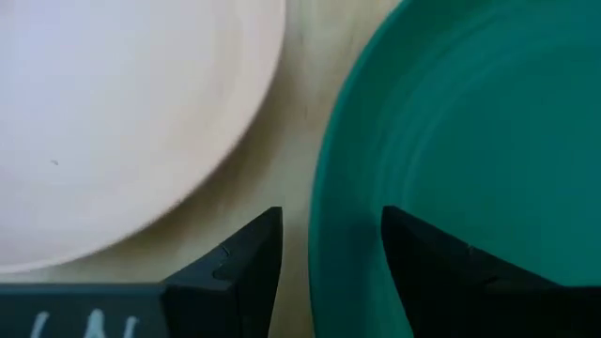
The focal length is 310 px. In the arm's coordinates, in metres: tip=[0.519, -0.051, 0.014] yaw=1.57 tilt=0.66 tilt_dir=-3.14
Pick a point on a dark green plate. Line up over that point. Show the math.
Dark green plate: at (462, 142)
Where the gripper would land: (331, 225)
Offset right in the picture ≈ 0.057 m
Offset up in the picture ≈ 0.035 m
Picture right, in the arm's axes = (cos(yaw), sin(yaw)) = (cos(1.57), sin(1.57)) = (0.001, 1.000)
Picture up, in the arm's axes = (-sin(yaw), cos(yaw)) = (-1.000, 0.001)
Move = offset right × picture right + offset up × picture up = 0.057 × (0.001, 1.000) + 0.035 × (-1.000, 0.001) = (-0.035, 0.057) m
New position = tip + move = (0.519, -0.051) + (-0.035, 0.057) = (0.484, 0.006) m
Length of the move = √((-0.035)² + 0.057²) = 0.067 m
Lined up to begin with (within 0.02 m)? 0.067 ≥ 0.02, so no
